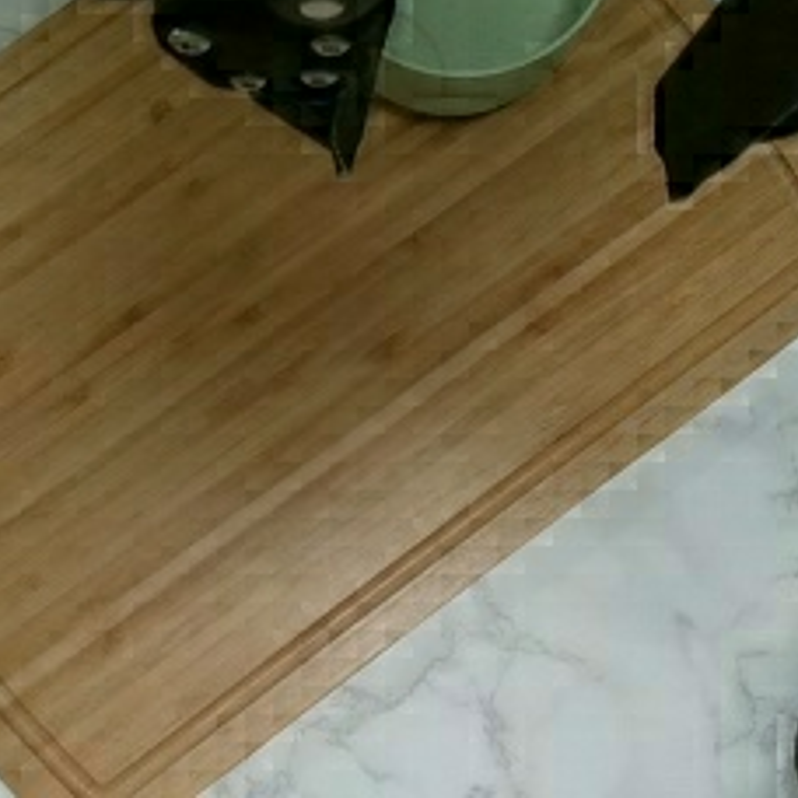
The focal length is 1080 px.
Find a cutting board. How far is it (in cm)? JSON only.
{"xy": [246, 432], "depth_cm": 43.5}
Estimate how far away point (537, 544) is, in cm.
43.6
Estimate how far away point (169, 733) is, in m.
0.42
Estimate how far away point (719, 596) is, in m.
0.43
